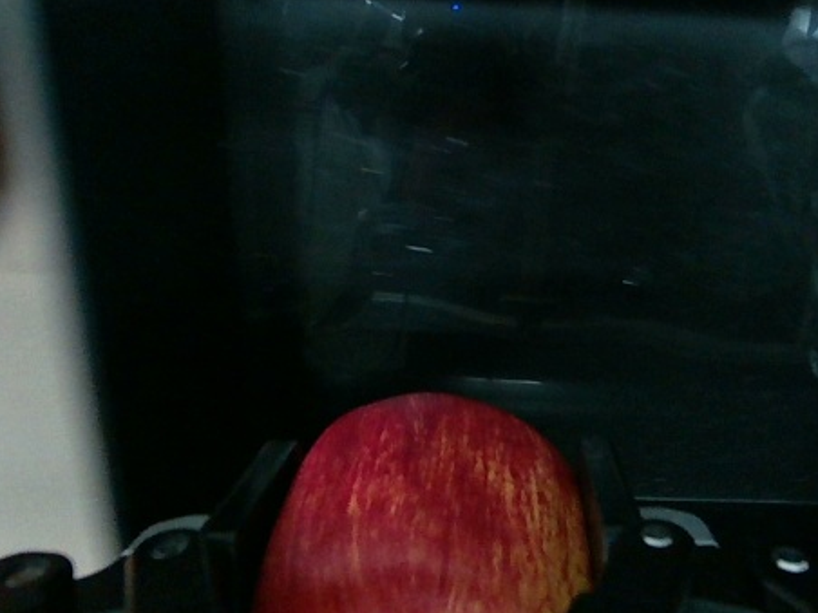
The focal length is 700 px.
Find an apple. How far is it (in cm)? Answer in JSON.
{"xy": [431, 514], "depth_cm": 11.6}
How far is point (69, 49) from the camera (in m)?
0.17
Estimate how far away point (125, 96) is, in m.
0.19
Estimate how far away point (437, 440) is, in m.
0.14
